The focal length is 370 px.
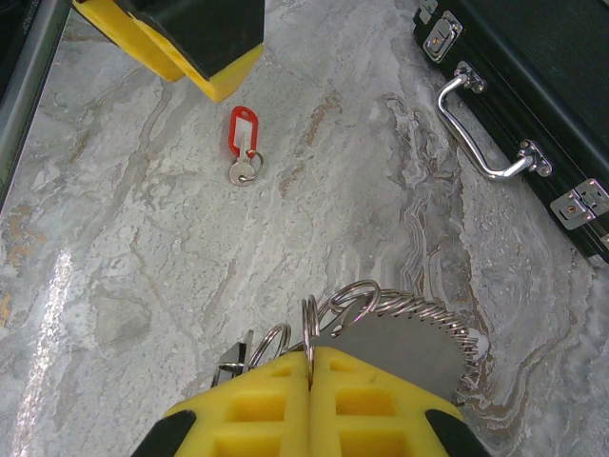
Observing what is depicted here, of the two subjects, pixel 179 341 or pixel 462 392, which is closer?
pixel 179 341

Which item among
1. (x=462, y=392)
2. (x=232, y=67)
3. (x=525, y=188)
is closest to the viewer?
(x=232, y=67)

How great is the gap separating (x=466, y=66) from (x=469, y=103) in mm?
34

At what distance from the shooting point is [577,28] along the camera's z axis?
0.353 meters

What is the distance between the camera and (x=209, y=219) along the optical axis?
240 mm

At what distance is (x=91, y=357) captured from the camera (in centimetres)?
18.9

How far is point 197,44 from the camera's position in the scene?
0.487ft

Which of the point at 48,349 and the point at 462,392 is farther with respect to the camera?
the point at 462,392

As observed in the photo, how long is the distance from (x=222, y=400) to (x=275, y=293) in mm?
160

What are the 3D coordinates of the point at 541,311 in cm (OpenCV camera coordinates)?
(17.3, 6.1, 27.0)

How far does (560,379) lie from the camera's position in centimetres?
24.8

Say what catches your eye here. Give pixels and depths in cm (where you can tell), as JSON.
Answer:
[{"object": "case", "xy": [533, 57], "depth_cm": 31.0}, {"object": "keyring", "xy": [404, 335]}]

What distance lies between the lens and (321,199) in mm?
268

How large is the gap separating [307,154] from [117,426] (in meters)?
0.207

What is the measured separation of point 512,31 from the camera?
12.67 inches

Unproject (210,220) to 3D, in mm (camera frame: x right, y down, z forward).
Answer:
(-61, -5, 240)

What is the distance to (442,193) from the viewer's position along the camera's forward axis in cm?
29.9

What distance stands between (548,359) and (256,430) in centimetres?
26.7
